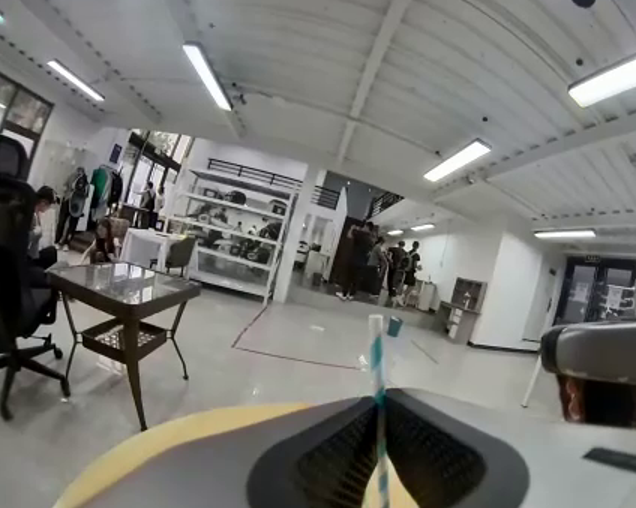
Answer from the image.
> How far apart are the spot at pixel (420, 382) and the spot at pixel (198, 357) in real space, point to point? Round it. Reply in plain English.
As the crow flies, the spot at pixel (420, 382) to the spot at pixel (198, 357) is 2.0 m.
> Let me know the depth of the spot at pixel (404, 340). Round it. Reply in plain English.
The camera is separated from the spot at pixel (404, 340) by 3.0 m.
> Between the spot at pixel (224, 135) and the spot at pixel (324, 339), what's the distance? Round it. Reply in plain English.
The distance of the spot at pixel (224, 135) from the spot at pixel (324, 339) is about 3.9 m.
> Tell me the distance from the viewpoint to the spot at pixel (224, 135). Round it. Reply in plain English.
The camera is separated from the spot at pixel (224, 135) by 3.9 m.
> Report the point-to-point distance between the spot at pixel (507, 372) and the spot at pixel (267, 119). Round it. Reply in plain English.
The 3D distance between the spot at pixel (507, 372) and the spot at pixel (267, 119) comes to 5.3 m.
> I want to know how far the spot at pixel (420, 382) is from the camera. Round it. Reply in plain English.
From the lens, the spot at pixel (420, 382) is about 1.8 m away.
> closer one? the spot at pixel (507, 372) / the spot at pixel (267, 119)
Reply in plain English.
Of the spot at pixel (507, 372) and the spot at pixel (267, 119), the lower depth value goes to the spot at pixel (507, 372).
